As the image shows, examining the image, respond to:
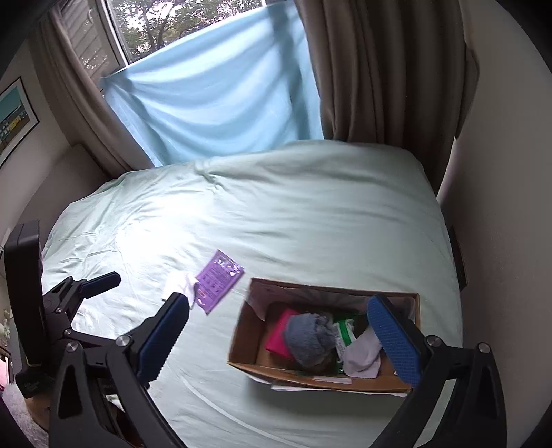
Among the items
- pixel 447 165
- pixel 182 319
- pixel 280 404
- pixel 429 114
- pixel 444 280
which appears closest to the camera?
pixel 182 319

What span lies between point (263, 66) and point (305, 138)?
0.425 meters

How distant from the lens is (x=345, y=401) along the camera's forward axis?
11.64 inches

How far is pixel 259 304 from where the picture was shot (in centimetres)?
41.6

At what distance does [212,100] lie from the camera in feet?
2.845

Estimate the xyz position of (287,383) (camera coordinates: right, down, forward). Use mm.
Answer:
(19, 236, 281)

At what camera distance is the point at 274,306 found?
1.458 ft

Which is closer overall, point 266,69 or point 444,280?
point 444,280

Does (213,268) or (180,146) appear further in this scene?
(180,146)

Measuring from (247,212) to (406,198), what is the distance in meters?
0.482

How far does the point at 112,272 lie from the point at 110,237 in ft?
2.779

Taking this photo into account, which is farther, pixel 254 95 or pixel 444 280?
pixel 254 95

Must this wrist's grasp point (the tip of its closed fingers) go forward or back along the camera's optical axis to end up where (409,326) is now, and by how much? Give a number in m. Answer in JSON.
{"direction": "back", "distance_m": 0.053}

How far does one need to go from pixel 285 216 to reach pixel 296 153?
25.0 cm

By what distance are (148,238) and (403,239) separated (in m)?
0.837

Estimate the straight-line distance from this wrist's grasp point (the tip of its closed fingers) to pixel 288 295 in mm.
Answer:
291

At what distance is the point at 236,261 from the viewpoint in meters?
0.552

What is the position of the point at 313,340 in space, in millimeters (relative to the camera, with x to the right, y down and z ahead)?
(58, 162, 296)

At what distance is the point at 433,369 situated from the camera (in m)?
0.049

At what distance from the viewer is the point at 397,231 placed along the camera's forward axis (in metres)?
0.476

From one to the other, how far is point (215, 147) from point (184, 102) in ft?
1.096

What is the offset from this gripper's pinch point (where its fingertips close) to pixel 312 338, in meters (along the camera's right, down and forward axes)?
(0.056, 0.122, 0.168)

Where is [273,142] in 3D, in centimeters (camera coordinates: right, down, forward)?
(-1.4, -49.2, 104.1)

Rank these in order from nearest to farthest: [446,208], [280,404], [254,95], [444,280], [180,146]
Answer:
[280,404], [444,280], [446,208], [254,95], [180,146]

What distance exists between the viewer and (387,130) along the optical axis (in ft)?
2.195

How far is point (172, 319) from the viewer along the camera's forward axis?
0.304ft

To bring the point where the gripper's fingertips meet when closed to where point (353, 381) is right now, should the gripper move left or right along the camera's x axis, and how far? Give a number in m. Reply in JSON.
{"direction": "right", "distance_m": 0.128}
